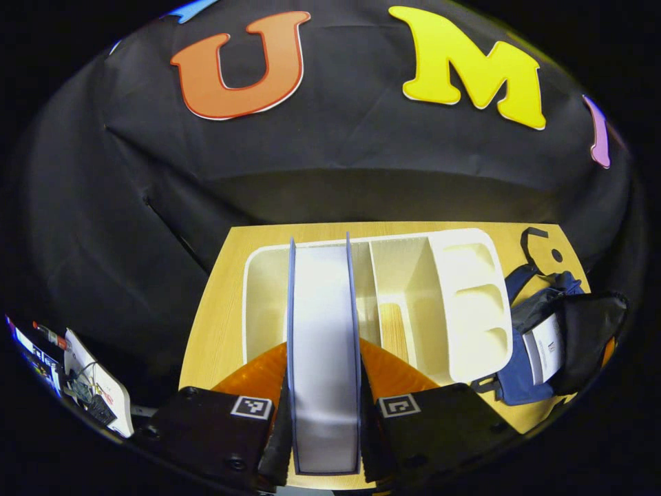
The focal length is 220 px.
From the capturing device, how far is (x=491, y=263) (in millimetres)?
244

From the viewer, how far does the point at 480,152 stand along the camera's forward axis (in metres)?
0.336

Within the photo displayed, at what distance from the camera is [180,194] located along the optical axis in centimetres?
49.1

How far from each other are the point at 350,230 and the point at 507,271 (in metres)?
0.423

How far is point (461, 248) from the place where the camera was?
0.853ft

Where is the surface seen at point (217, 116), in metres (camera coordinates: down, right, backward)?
(-0.299, -0.220, -0.317)

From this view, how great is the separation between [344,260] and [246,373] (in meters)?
0.095

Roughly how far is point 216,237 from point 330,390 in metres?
0.681

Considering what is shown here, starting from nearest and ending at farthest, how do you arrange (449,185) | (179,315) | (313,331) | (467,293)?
(313,331), (467,293), (449,185), (179,315)

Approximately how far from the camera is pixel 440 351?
0.744ft

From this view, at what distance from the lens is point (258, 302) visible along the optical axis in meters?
0.268

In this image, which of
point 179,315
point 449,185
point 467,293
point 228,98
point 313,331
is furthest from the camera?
point 179,315

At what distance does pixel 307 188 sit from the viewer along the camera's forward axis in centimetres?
45.7

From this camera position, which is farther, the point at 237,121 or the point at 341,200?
the point at 341,200

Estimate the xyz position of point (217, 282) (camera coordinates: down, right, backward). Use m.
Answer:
(0.084, -0.242, -0.420)

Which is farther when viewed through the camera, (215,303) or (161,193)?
(161,193)

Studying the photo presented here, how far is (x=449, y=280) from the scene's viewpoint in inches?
9.61

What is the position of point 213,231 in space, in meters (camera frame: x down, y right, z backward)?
(-0.062, -0.369, -0.622)

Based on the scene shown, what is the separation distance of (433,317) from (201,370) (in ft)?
1.304

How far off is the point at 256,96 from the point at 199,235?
1.740 ft

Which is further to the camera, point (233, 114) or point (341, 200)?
point (341, 200)

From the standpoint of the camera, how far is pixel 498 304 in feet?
0.721

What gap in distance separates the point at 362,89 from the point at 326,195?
10.63 inches
